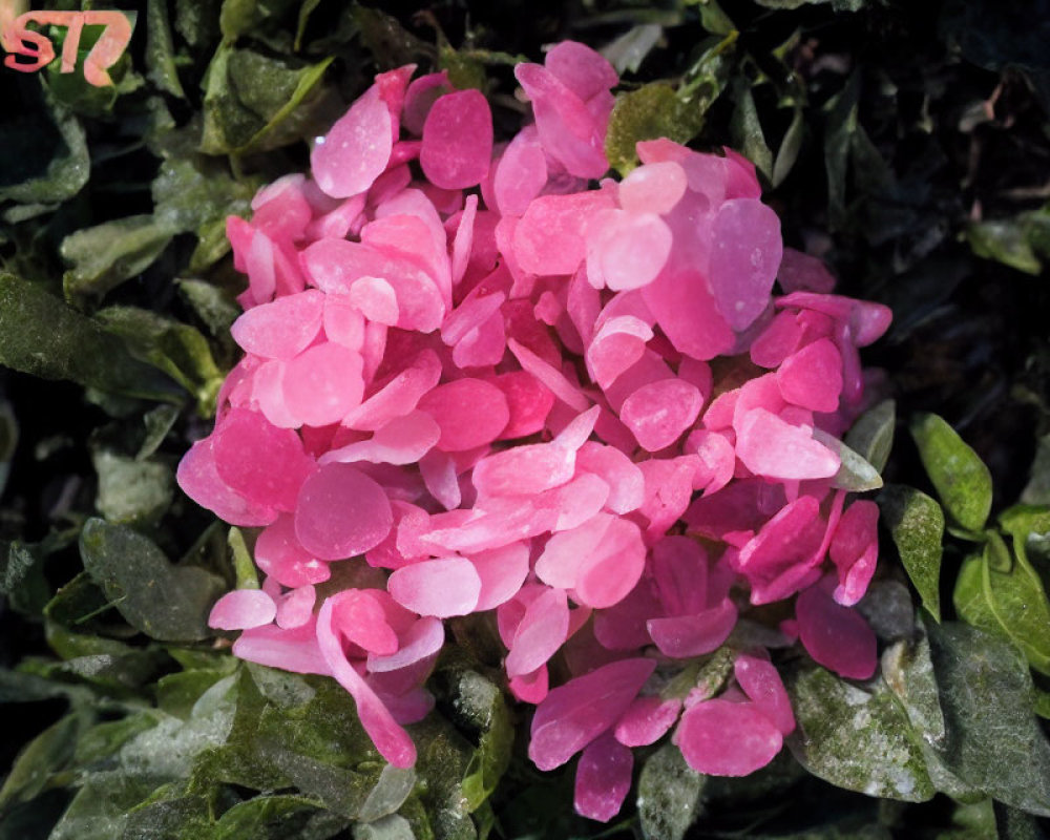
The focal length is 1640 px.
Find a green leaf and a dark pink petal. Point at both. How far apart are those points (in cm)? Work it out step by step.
Green leaf: at (148, 583), depth ≈ 27.3 cm
Dark pink petal: at (363, 694), depth ≈ 25.0 cm
Difference in the image plane ≈ 4.1 cm
Depth difference = 27.3 − 25.0 = 2.3 cm
Distance = √(difference in the image plane² + depth difference²) = √(4.1² + 2.3²) = 4.7 cm
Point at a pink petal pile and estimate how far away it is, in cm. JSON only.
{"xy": [541, 425], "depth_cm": 26.1}
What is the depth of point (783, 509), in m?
0.249
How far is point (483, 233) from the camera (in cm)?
26.7
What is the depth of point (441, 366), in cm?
26.1
